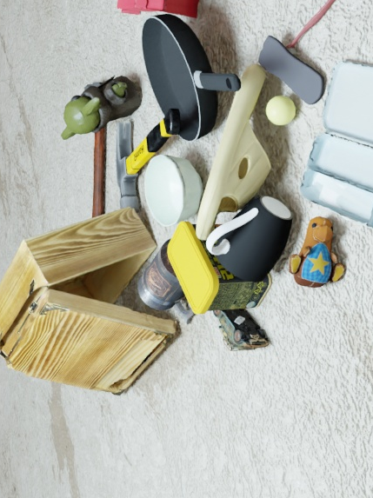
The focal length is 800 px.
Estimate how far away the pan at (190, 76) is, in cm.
118.1
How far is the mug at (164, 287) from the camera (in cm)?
129.0
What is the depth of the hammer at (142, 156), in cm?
137.5
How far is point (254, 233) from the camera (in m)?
1.030
